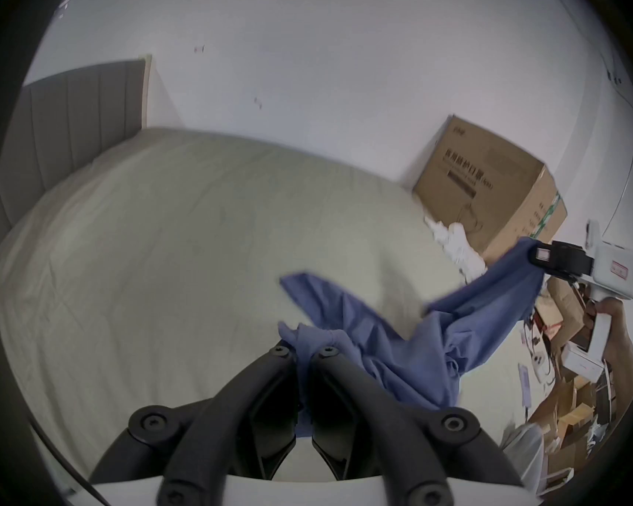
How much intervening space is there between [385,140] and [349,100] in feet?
0.895

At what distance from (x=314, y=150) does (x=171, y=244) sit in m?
0.827

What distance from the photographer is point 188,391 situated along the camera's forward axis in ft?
0.607

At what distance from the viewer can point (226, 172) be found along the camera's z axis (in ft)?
1.807

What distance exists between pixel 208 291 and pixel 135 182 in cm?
40.3

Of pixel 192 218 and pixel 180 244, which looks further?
pixel 192 218

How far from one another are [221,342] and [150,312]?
0.116 metres

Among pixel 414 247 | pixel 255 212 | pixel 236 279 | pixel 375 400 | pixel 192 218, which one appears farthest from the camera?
pixel 414 247

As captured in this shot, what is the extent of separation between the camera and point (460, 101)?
0.739m

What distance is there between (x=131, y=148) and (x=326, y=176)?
0.768 m

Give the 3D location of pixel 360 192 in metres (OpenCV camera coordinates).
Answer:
(0.166, -0.227, 0.758)

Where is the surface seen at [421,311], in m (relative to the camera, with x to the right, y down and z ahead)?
(0.233, 0.129, 0.419)

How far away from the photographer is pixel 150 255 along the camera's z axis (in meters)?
0.287

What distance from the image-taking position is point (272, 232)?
0.433 metres

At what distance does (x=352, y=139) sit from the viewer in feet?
2.991

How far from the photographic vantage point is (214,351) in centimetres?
23.4

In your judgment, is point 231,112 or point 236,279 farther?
point 231,112

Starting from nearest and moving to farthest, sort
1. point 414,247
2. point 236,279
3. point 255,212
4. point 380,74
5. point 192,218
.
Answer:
point 236,279 → point 192,218 → point 255,212 → point 414,247 → point 380,74

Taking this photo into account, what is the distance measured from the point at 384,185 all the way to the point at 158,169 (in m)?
0.923

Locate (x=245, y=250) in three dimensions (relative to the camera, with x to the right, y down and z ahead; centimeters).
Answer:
(-13.2, -0.5, 37.4)

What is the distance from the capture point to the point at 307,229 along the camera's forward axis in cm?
48.2

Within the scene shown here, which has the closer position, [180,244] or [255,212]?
[180,244]

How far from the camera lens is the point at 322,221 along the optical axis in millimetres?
524
